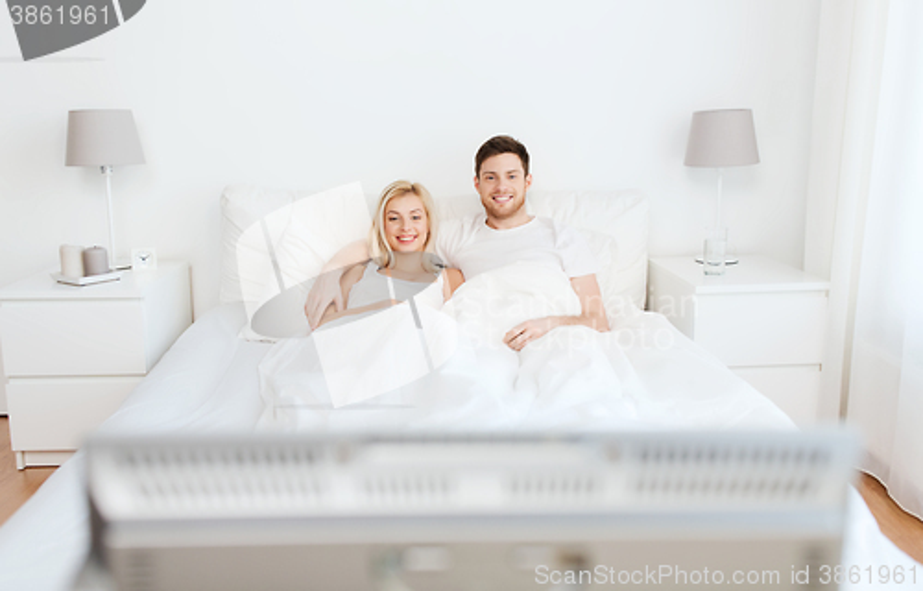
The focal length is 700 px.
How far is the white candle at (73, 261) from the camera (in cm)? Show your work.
Edges: (71, 245), (71, 277)
Physical size ≈ 11.1 cm
Size in the image = 277 - 245 = 32 px
Distance = focal length · physical size / size in the image = 700 · 11.1 / 32 = 242.8 cm
